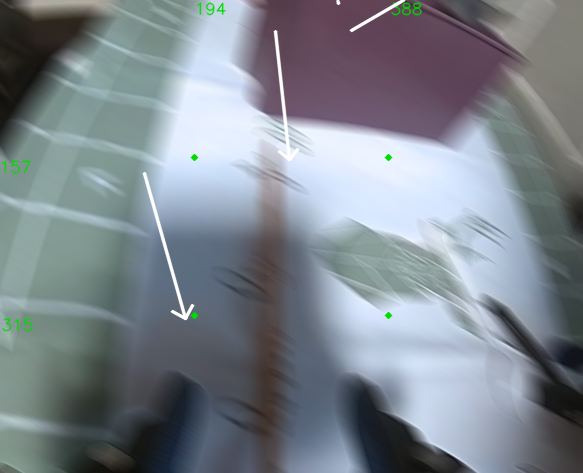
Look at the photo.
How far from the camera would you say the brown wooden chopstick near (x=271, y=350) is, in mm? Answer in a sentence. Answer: Judging by eye, the brown wooden chopstick near (x=271, y=350) is 150 millimeters from the camera.
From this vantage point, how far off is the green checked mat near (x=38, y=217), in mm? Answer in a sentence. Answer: From the lens, the green checked mat near (x=38, y=217) is about 138 millimeters away.
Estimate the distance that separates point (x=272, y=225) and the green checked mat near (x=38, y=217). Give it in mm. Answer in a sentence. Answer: Taking depth into account, point (x=272, y=225) and the green checked mat near (x=38, y=217) are 114 millimeters apart.
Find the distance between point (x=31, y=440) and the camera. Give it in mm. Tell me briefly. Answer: Point (x=31, y=440) appears at a camera distance of 88 millimeters.
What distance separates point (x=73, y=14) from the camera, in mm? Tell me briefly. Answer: Point (x=73, y=14) lies at roughly 247 millimeters from the camera.
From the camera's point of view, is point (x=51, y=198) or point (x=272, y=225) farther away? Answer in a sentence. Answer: Measured from the camera, the farther of point (x=272, y=225) and point (x=51, y=198) is point (x=272, y=225).
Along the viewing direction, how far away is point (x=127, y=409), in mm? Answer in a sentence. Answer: The distance between the camera and point (x=127, y=409) comes out to 115 millimeters.
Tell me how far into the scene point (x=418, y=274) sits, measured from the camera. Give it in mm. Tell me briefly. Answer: The distance from the camera to point (x=418, y=274) is 205 millimeters.
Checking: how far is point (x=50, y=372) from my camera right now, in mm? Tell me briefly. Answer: The scene depth at point (x=50, y=372) is 106 millimeters.
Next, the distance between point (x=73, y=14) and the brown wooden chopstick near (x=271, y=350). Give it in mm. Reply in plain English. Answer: Straight-line distance, point (x=73, y=14) to the brown wooden chopstick near (x=271, y=350): 325 millimeters.
